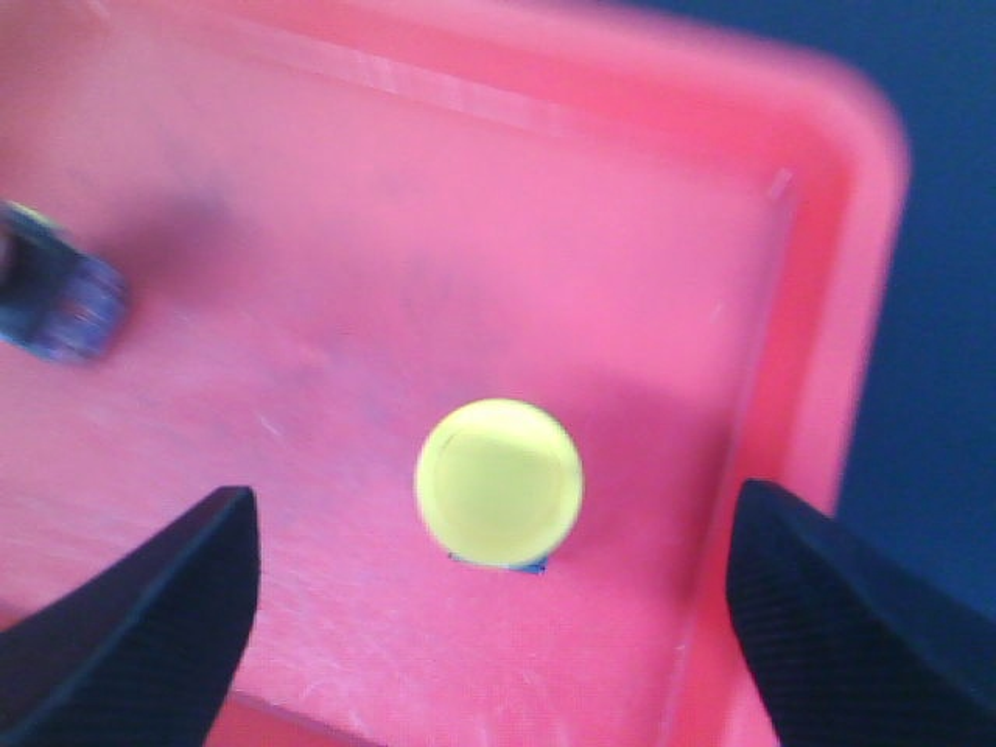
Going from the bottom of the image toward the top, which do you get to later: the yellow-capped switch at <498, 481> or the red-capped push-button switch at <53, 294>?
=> the red-capped push-button switch
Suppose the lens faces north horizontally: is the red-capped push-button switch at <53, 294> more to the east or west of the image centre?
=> west
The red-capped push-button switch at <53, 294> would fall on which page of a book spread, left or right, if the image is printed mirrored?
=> right
